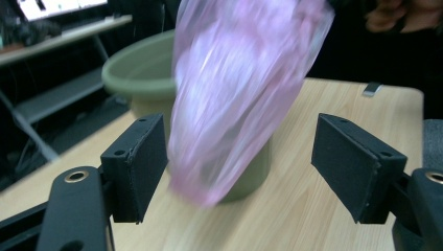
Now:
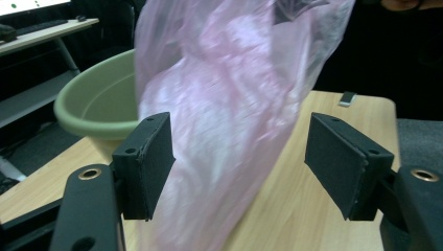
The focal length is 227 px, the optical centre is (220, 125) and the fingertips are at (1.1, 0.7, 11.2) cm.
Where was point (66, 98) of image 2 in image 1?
[110, 70]
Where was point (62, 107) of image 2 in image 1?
[108, 74]
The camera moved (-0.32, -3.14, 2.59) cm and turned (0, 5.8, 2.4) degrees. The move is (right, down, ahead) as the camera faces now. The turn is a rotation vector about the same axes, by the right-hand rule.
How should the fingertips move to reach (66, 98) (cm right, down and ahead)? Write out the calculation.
Match in image 1: (110, 70)
Lens distortion: small
Without the rotation = (110, 70) rotated by (0, -5.8, -2.4) degrees = (78, 72)
Shift in y = 72 - 98 = -26 px
Pixels from centre = 72 - 125 = -53 px
Depth = (focal length * move down - pixels from centre * move ahead) / shift = (227 * (-3.14) - (-53) * 2.59) / (-26) = (-712.78 - (-137.27)) / (-26) = -575.51 / (-26) = 22.1 cm
Right of the camera = (x - centre x) * depth / focal length = (66 - 220) * 22.1 / 227 = -15.0 cm
Down from the camera = (y - centre y) * depth / focal length = (98 - 125) * 22.1 / 227 = -2.6 cm
Offset = (right, down, depth) - fingertips = (-15.0, -2.6, 22.1) - (1.1, 0.7, 11.2) = (-16.1, -3.3, 10.9) cm
Would the fingertips close on that exact spot? no
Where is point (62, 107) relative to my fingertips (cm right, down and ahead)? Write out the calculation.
Match in image 1: (108, 74)
Lens distortion: small
Without the rotation = (108, 74) rotated by (0, -5.8, -2.4) degrees = (76, 77)
Shift in y = 77 - 107 = -30 px
Pixels from centre = 77 - 125 = -48 px
Depth = (focal length * move down - pixels from centre * move ahead) / shift = (227 * (-3.14) - (-48) * 2.59) / (-30) = (-712.78 - (-124.32)) / (-30) = -588.46 / (-30) = 19.6 cm
Right of the camera ~ -13.8 cm
Down from the camera ~ -1.6 cm
Offset = (right, down, depth) - fingertips = (-13.8, -1.6, 19.6) - (1.1, 0.7, 11.2) = (-14.9, -2.3, 8.4) cm
Would the fingertips close on that exact spot? no
